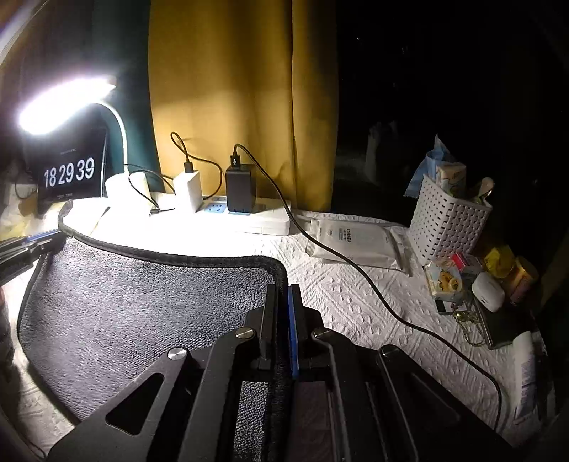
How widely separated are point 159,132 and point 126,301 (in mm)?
317

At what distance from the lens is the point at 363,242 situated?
11.37 inches

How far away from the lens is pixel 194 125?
0.31 m

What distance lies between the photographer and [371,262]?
10.71 inches

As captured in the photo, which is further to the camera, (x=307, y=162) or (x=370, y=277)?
(x=307, y=162)

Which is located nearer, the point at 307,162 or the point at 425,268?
the point at 425,268

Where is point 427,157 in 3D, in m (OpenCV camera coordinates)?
(0.214, -0.110, 0.257)

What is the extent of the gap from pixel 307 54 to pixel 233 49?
10.5cm

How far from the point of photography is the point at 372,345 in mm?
180

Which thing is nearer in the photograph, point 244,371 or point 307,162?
point 244,371

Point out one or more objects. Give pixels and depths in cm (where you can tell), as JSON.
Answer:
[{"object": "towel", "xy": [142, 302], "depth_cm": 14.8}, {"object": "trailing cable", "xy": [379, 294]}, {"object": "wipes pack", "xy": [355, 242], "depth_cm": 29.0}, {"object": "white basket", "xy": [448, 223], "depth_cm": 23.2}]

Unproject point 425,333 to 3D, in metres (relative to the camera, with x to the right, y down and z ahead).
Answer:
(0.158, 0.112, 0.184)

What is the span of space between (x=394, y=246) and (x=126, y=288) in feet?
1.09

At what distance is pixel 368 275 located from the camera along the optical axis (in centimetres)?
26.3

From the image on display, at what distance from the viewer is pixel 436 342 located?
17.2cm

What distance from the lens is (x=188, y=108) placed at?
29.3 centimetres

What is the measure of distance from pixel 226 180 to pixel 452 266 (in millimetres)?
346

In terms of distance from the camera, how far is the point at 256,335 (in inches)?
2.94
